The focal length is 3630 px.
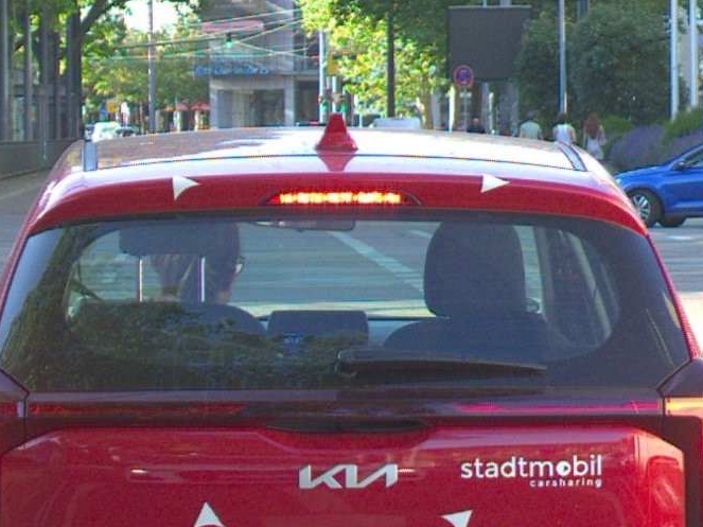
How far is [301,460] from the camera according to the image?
6.34 m

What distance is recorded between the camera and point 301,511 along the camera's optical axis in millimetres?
6342

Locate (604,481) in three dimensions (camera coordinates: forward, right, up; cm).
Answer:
(641, 45, -38)

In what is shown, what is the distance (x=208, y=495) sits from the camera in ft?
20.9

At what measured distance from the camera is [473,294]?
6511mm

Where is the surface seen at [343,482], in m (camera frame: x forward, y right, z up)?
(6.39, -0.01, -0.38)

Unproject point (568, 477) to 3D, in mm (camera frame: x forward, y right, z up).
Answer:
(6373, 380, -373)

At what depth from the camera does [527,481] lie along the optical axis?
637 centimetres

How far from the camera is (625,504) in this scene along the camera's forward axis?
6.34 metres

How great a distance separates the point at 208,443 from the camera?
20.8 ft

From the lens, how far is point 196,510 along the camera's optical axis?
6352 mm

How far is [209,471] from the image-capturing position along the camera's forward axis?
6389 millimetres

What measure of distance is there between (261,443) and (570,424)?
1.79 feet
